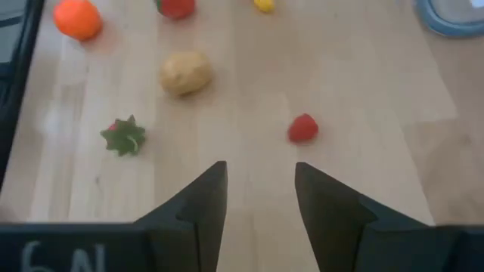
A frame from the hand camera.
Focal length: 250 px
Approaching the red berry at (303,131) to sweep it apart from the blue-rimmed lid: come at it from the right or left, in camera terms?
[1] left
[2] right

2

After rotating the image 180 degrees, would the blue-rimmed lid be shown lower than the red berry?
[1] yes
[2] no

1

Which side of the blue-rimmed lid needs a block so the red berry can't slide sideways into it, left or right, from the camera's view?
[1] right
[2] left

2

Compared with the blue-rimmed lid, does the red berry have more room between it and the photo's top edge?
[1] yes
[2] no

1

